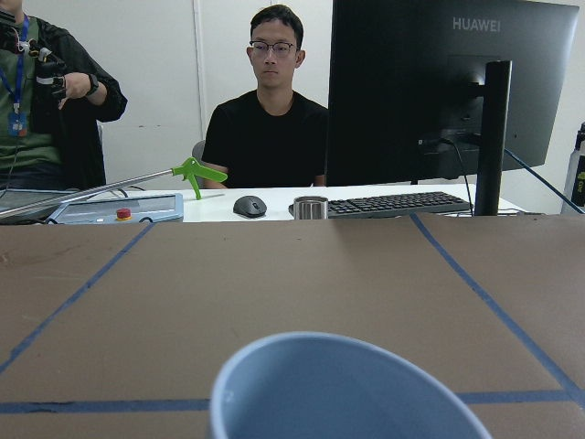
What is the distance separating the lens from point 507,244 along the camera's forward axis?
0.537 m

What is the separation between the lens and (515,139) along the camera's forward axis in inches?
33.38

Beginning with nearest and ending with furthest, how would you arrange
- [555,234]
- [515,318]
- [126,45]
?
[515,318]
[555,234]
[126,45]

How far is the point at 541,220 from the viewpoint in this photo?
62.9 cm

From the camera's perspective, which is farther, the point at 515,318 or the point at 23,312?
the point at 23,312

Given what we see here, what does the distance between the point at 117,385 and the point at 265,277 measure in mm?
196

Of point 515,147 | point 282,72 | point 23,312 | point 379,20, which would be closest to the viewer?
point 23,312

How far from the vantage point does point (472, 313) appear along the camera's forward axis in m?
0.376

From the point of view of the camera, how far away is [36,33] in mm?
1613

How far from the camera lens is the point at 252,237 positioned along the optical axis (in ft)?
1.913

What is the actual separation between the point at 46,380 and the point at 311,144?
128.6 centimetres

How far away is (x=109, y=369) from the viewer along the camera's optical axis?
1.012 feet

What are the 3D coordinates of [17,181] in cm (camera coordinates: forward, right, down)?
(151.0, -98.8, -13.1)

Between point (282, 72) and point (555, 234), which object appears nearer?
point (555, 234)

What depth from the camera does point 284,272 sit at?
18.47 inches

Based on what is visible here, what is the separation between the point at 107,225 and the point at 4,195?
73.5cm

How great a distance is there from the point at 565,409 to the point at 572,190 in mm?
593

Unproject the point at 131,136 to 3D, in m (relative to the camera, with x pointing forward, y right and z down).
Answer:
(2.519, -0.968, -0.485)

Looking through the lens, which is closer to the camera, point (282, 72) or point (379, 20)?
point (379, 20)

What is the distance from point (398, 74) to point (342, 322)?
1.577 ft

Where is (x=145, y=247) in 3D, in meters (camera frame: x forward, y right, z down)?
(0.554, -0.194, 0.039)

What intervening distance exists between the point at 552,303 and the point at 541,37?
24.59 inches

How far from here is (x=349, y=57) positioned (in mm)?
655
